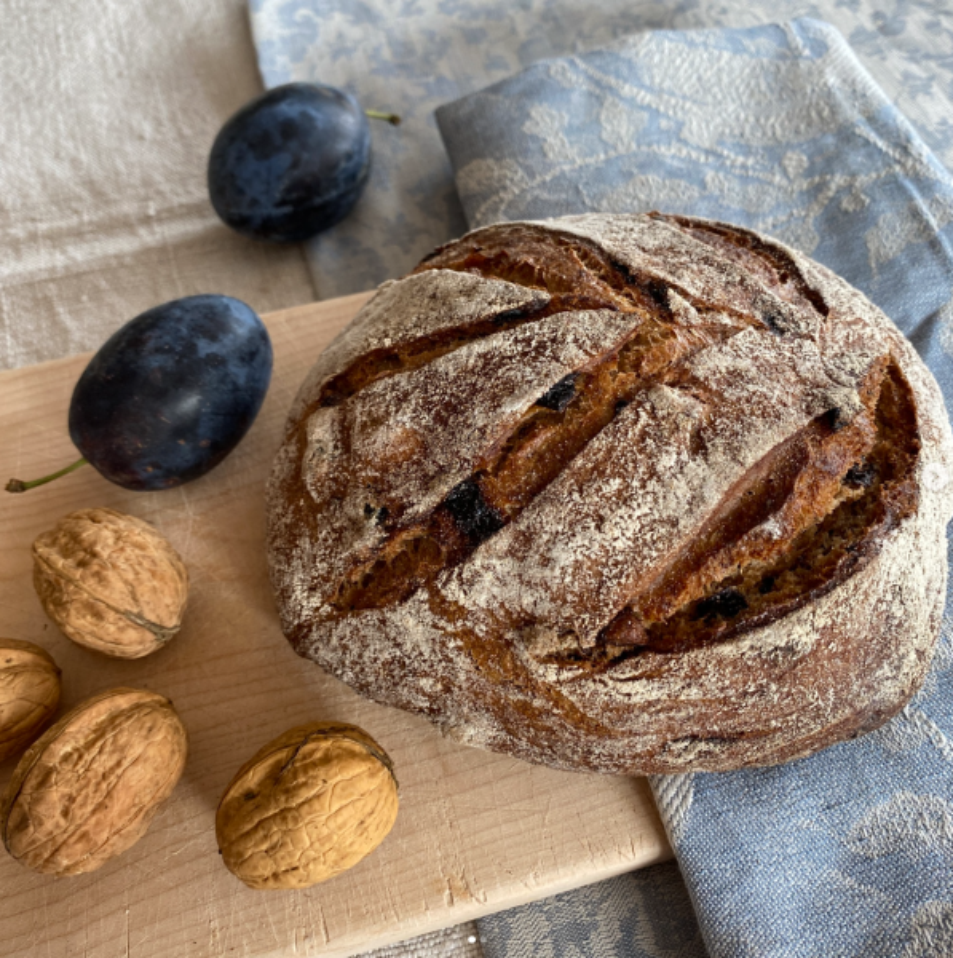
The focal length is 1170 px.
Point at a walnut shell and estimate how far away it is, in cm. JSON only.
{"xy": [307, 807], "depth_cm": 22.7}
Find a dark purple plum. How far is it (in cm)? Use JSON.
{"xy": [173, 391], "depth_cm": 26.0}
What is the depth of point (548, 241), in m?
0.253
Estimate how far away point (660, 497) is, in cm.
21.9
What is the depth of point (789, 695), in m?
0.225
